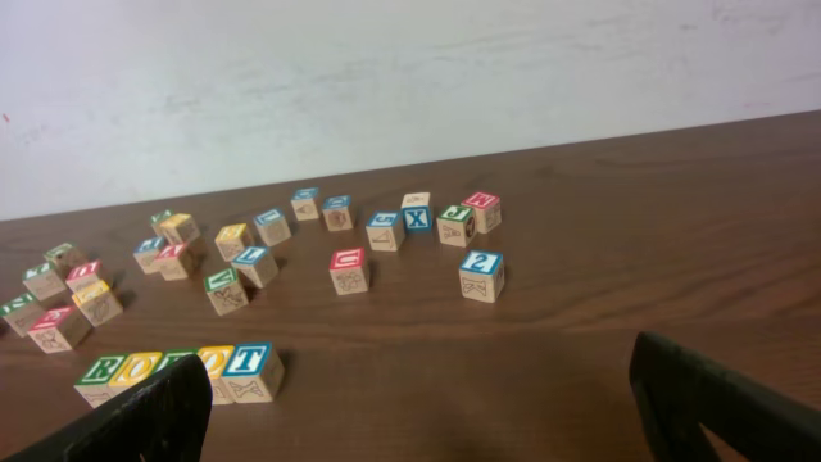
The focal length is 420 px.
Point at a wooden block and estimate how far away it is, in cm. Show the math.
Pixel: (482, 265)
Edge pixels: (481, 252), (481, 300)
Apparent size = 300 - 252 = 48 px
Physical size ≈ 4.1 cm
Depth = focal length × physical size / apparent size = 420 × 4.1 / 48 = 35.9 cm
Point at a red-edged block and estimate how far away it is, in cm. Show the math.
Pixel: (60, 327)
Edge pixels: (45, 314), (75, 344)
Apparent size = √((75 - 45)² + (344 - 314)²) = 42 px
Physical size ≈ 3.9 cm
Depth = focal length × physical size / apparent size = 420 × 3.9 / 42 = 39.0 cm
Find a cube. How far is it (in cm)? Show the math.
Pixel: (349, 265)
Edge pixels: (346, 251), (352, 292)
Apparent size = √((352 - 346)² + (292 - 251)²) = 41 px
Physical size ≈ 3.9 cm
Depth = focal length × physical size / apparent size = 420 × 3.9 / 41 = 40.0 cm
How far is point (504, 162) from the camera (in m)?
0.578
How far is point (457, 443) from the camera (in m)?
0.251
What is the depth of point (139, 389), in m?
0.073
